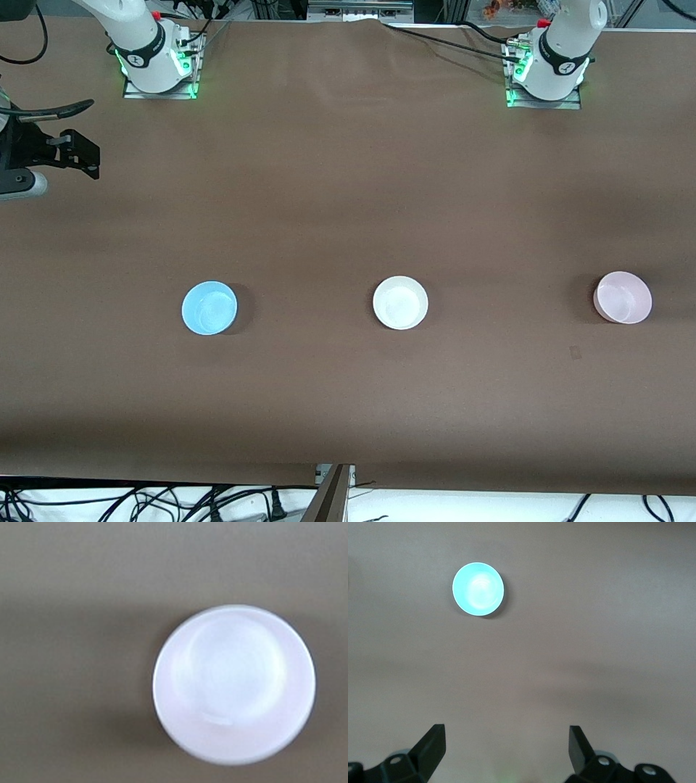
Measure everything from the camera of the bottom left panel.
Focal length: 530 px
Prompt: What depth does the camera see the bowl at (235,683) at, in centimetres? Number only.
Response: 42.5

Prompt: Camera distance of the surface at (233,622), in centimetres? Number only.
Response: 41.2

Prompt: How much distance lies between the surface at (129,655) and the bowl at (235,683), point to point, in centimetres? Number only.
Response: 8.8

Prompt: what is distance of the surface at (259,718) to the camera
Use centimetres. Number only.
Response: 42.7

